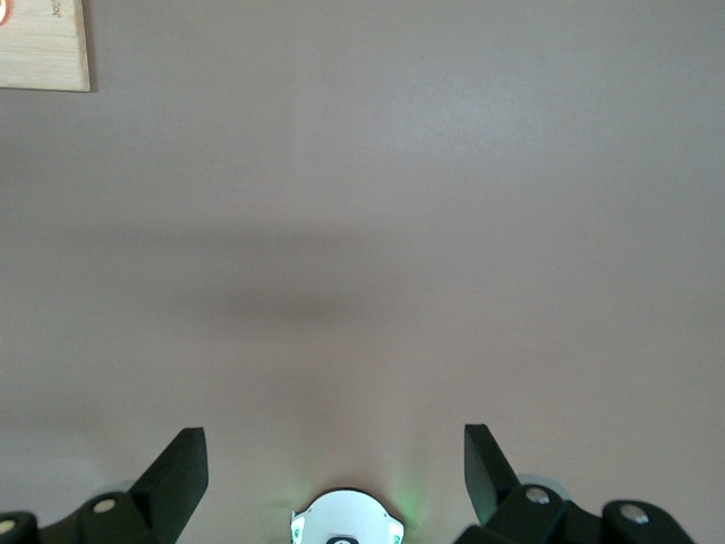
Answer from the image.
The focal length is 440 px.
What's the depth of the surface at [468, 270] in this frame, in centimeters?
63.1 cm
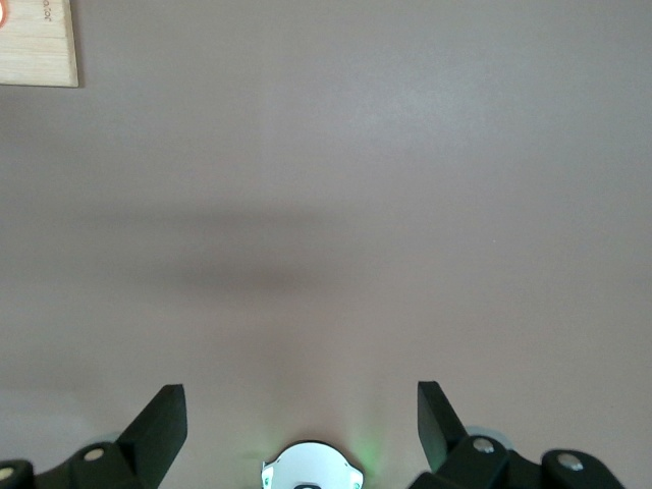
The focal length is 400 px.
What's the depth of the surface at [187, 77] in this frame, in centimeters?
58.7 cm
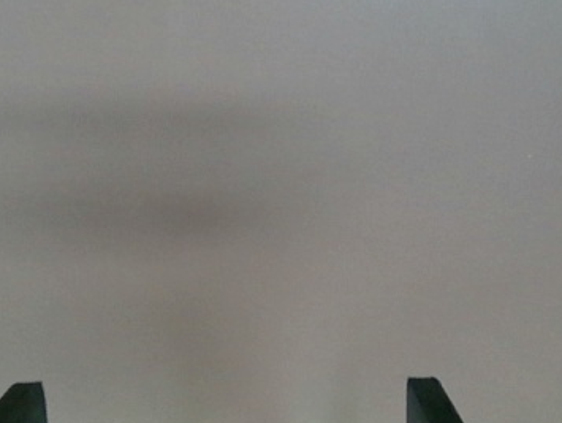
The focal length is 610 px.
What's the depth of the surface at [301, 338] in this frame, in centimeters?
69.7 cm
